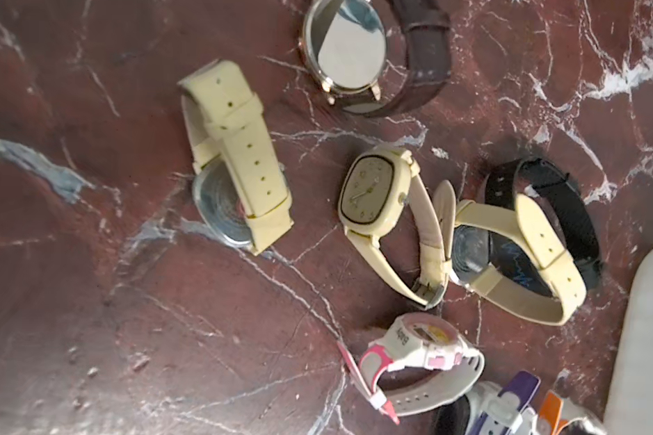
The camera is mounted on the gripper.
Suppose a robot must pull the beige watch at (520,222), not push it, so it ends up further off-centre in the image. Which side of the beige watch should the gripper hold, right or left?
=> Right
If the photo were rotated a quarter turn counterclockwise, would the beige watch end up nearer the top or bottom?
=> Top
